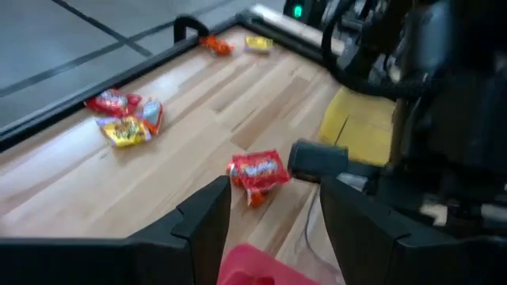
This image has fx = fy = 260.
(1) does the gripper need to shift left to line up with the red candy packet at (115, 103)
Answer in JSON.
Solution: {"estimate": true}
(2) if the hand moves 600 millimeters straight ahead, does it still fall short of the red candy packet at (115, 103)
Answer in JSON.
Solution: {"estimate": false}
